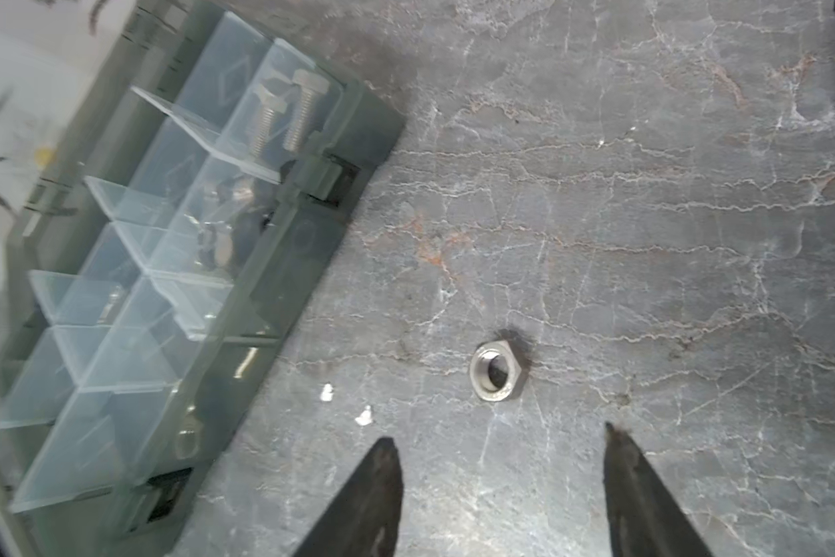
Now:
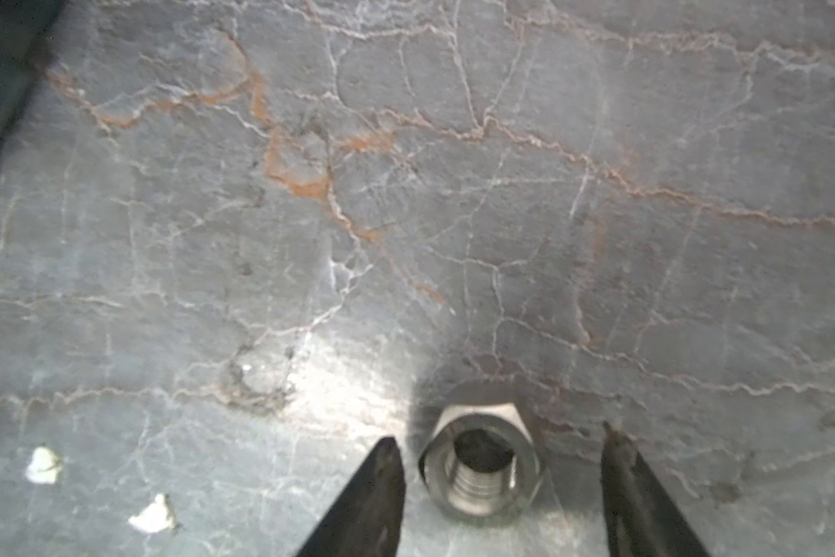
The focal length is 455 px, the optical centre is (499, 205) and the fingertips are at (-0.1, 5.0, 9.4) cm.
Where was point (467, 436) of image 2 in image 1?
[494, 369]
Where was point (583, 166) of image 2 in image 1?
[542, 236]
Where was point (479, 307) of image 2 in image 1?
[500, 306]
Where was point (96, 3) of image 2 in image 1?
[368, 199]
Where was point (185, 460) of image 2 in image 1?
[379, 388]
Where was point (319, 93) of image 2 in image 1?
[440, 220]
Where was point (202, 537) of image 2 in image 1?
[383, 428]
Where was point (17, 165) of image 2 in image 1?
[335, 262]
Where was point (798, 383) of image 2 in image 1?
[654, 334]
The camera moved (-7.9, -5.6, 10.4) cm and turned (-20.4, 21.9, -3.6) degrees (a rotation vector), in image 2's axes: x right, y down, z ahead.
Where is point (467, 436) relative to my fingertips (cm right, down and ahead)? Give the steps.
Match in image 1: (494, 369)
Lens distortion: small
With the camera's turn undone = (494, 369) rotated by (20.4, -21.9, 3.6) degrees = (309, 198)
Disparity in y = 198 - 436 = -238 px
Pixels from centre = 198 - 205 = -7 px
Depth = (focal length · move down - pixels from centre · move ahead) / disparity = (455 · (-5.6) - (-7) · 10.4) / (-238) = (-2548 - (-72.8)) / (-238) = -2475.2 / (-238) = 10.4 cm
Right of the camera ≈ -0.7 cm
Down from the camera ≈ 5.0 cm
Offset = (right, down, depth) - fingertips = (-0.7, 5.0, 10.4) - (-0.1, 5.0, 9.4) = (-0.6, 0.0, 1.0) cm
Would closing now pinch that exact spot? maybe
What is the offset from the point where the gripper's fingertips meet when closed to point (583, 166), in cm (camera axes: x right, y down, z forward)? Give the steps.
Match in image 1: (542, 236)
Lens distortion: small
With the camera's turn undone = (542, 236) rotated by (20.4, -21.9, 3.6) degrees = (364, 63)
Disparity in x = 364 - 583 = -219 px
Pixels from centre = 364 - 499 = -135 px
Depth = (focal length · move right - pixels from centre · move ahead) / disparity = (455 · (-7.9) - (-135) · 10.4) / (-219) = (-3594.5 - (-1404)) / (-219) = -2190.5 / (-219) = 10.0 cm
Right of the camera = (x - centre x) · depth / focal length = (583 - 499) · 10.0 / 455 = 1.8 cm
Down from the camera = (y - centre y) · depth / focal length = (166 - 205) · 10.0 / 455 = -0.9 cm
Offset = (right, down, depth) - fingertips = (1.8, -0.9, 10.0) - (-0.1, 5.0, 9.4) = (1.9, -5.9, 0.6) cm
Would closing now pinch that exact spot? no
